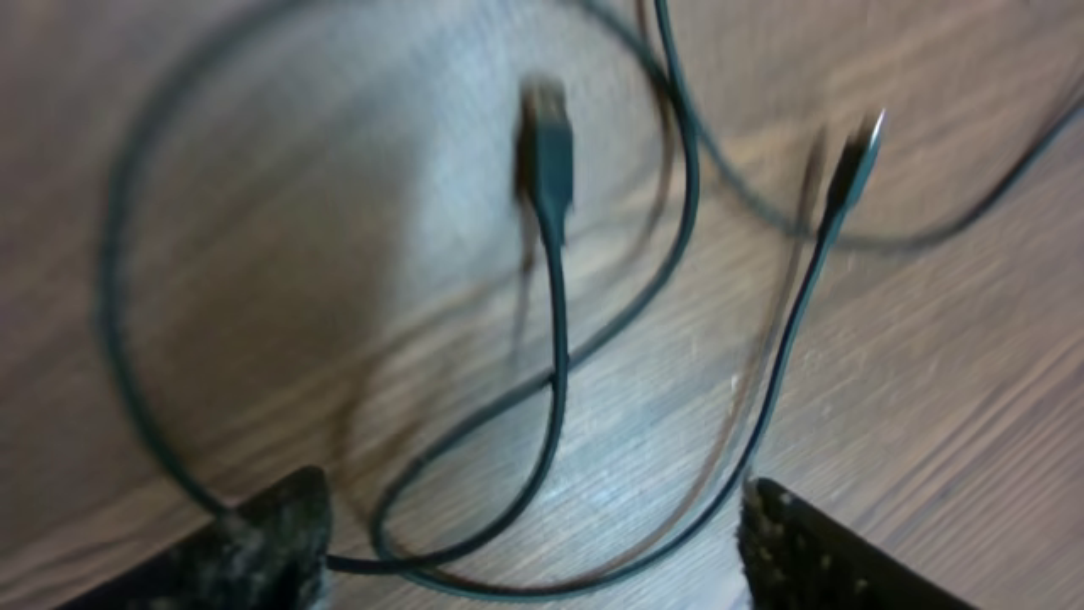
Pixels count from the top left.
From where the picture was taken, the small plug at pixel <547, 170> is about 160 millimeters away.
